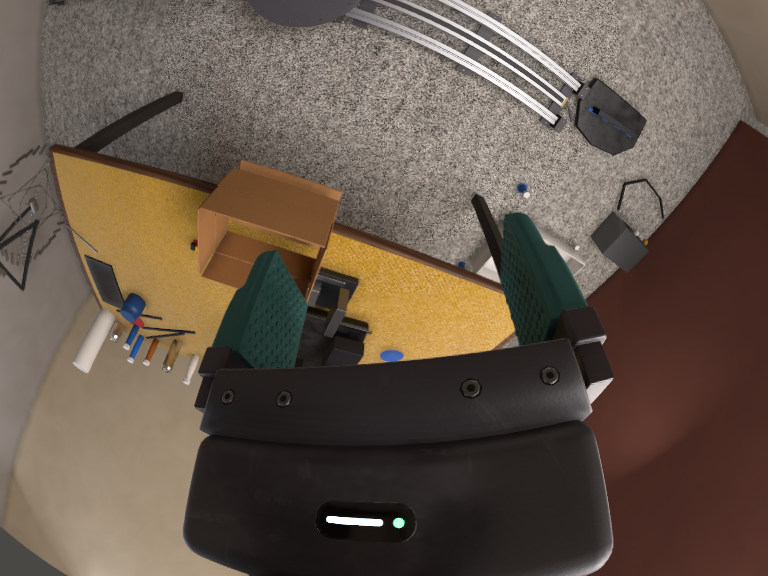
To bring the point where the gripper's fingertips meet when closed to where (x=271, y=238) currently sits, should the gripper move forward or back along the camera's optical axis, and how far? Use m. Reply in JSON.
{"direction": "forward", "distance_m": 0.606}

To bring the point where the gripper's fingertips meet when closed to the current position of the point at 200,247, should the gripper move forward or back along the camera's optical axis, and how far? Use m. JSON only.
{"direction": "forward", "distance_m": 0.377}

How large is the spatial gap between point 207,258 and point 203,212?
14.1 cm

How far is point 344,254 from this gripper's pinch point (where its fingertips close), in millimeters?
656

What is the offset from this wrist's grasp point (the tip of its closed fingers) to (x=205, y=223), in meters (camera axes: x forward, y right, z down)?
(0.364, -0.340, -0.111)

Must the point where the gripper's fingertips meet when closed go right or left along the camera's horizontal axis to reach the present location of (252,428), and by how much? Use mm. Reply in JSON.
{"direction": "left", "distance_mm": 35}

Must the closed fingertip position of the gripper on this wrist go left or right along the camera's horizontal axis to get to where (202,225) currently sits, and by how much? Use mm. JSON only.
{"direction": "left", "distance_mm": 338}

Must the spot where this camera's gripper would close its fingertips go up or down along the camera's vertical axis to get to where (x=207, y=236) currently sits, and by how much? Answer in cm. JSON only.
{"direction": "up", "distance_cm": 9.3}

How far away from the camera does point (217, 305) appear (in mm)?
946

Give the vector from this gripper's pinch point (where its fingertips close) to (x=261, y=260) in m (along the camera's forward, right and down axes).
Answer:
(-0.010, -0.056, -0.001)

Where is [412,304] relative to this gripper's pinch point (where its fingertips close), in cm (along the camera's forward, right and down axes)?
(78.1, 8.2, 6.0)

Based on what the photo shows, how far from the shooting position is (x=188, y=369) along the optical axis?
3.816ft

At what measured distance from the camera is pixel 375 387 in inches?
2.55

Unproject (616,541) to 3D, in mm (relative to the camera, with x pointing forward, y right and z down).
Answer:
(952, 1378, 1502)

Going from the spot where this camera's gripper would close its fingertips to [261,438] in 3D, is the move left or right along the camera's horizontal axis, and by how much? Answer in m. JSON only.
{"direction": "left", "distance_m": 0.032}

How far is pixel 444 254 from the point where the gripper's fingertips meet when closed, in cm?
161.5

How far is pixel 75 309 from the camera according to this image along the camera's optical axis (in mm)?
1818

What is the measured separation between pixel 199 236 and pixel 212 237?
83mm

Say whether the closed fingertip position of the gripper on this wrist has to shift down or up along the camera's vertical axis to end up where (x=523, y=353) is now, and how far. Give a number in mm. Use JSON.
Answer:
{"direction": "down", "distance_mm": 25}

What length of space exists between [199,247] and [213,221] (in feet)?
0.22
